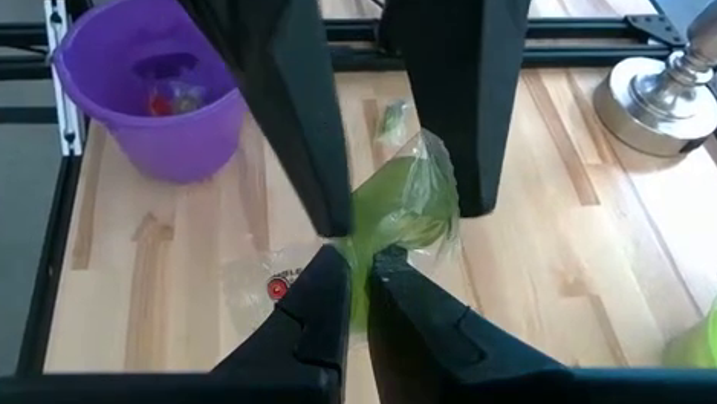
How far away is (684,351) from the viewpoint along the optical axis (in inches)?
16.94

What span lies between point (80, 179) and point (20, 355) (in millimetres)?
172

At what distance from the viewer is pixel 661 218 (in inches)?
21.52

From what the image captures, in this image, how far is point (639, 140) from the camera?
58.5cm

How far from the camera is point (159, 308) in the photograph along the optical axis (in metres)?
0.42

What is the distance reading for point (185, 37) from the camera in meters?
0.48

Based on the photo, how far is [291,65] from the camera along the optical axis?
84 millimetres

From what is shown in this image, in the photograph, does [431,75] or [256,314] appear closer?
[431,75]

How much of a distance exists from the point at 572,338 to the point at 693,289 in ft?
0.47

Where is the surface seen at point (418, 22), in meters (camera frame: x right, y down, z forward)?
(0.014, -0.043, 0.120)

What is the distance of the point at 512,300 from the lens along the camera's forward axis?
0.47m

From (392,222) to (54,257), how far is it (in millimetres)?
436

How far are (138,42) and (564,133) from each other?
474 mm

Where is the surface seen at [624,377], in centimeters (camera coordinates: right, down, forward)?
(2.0, 1.3, 3.9)

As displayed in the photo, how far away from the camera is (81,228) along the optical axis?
447 millimetres

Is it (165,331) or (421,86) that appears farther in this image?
(165,331)

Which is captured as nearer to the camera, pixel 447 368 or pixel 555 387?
pixel 555 387
